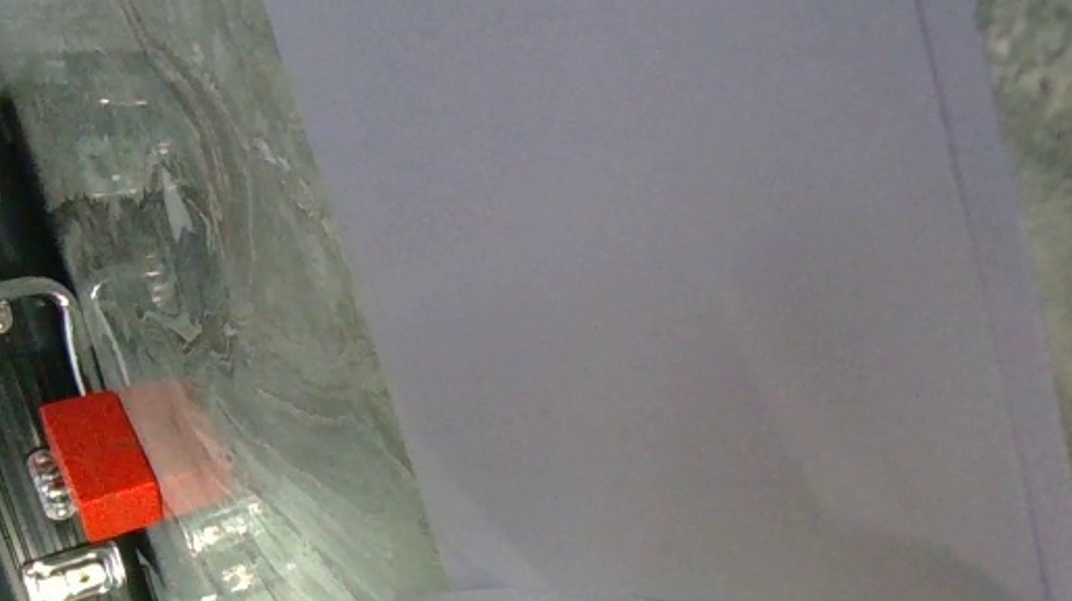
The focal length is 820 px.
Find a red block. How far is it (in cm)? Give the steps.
Location: (88, 429)
Opposite edges: (77, 398), (131, 531)
Size in the image = √((131 - 77)² + (531 - 398)²) = 144 px
Real size ≈ 6.6 cm
Depth = focal length · real size / size in the image = 820 · 6.6 / 144 = 37.6 cm
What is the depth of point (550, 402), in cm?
9.7
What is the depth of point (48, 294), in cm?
37.8
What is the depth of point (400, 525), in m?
0.145
